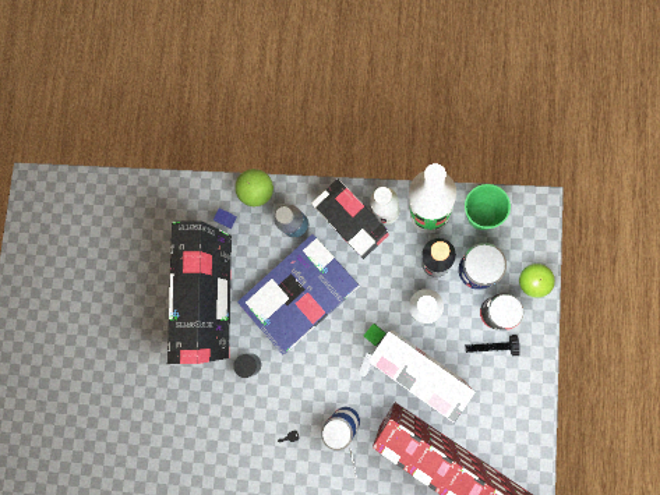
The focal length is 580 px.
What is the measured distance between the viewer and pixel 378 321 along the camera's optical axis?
1103mm

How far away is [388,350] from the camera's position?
90.0cm

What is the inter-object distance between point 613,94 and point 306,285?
1.316 m

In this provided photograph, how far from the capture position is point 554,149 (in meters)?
1.823

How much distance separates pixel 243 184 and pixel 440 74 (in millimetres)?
1061

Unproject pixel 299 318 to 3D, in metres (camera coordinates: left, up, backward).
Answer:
(0.057, -0.133, -1.093)

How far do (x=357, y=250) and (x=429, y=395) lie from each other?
0.294 meters

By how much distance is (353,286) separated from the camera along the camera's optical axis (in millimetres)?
1086

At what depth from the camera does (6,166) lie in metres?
2.089

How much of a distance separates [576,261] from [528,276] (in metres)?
0.851

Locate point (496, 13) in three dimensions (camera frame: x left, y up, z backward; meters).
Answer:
(-0.551, 0.778, -1.909)

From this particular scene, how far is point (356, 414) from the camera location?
1.063 meters

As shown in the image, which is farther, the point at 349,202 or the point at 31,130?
the point at 31,130

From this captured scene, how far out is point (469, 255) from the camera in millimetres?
986

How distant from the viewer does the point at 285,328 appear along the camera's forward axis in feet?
3.590

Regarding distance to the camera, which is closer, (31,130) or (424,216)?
(424,216)
